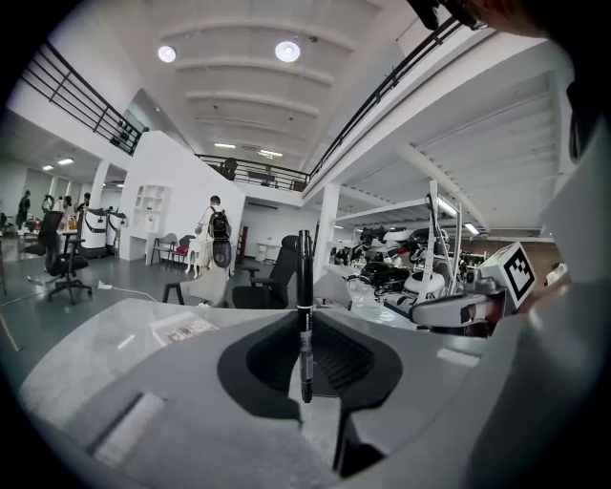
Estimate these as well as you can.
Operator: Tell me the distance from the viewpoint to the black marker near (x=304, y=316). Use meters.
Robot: about 0.1 m
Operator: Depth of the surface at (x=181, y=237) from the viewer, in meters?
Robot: about 2.9 m
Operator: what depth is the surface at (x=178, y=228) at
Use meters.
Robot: about 2.9 m
